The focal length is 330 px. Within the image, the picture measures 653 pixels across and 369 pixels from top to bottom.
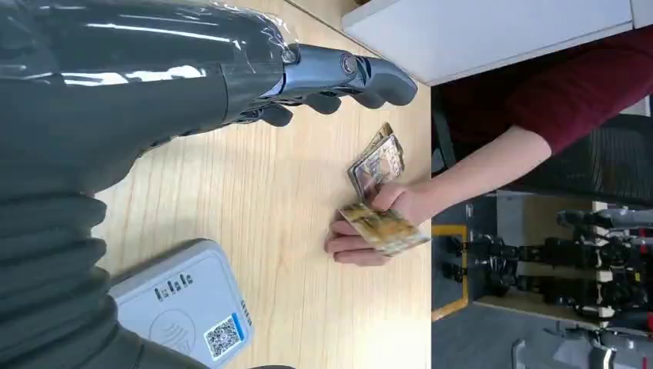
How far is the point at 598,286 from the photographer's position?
4.446ft

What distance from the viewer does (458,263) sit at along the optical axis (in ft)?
5.623

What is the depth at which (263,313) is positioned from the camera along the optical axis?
0.253m

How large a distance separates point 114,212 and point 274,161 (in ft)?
0.393

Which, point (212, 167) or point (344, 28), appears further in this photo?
point (344, 28)

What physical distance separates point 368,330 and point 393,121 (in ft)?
0.786

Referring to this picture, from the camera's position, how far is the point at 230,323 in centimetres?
21.8

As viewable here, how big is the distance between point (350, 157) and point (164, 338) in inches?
8.86

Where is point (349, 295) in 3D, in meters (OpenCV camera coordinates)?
(0.018, 0.108, 0.326)

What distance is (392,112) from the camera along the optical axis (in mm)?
402

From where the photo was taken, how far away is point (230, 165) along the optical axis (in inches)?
9.59

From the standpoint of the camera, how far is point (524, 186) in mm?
649

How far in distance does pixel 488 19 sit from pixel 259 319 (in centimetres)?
34.9

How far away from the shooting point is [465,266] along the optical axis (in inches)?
67.34

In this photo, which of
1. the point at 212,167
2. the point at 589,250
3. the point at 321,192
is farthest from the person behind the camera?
the point at 589,250

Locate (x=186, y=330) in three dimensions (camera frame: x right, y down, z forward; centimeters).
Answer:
(-8.7, 8.7, 19.7)

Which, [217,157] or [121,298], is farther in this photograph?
[217,157]
